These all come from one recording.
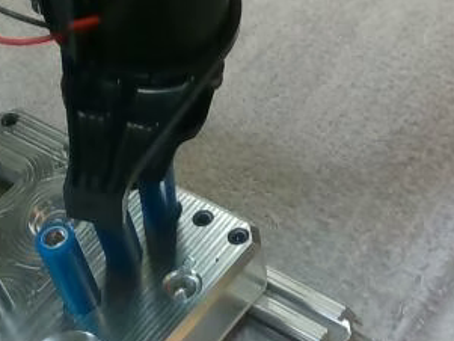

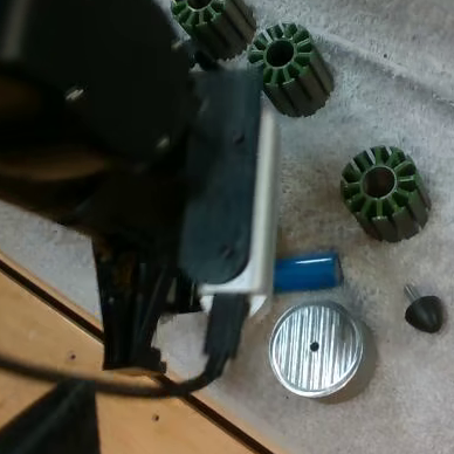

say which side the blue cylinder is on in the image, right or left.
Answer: right
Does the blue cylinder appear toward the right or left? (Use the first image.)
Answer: left
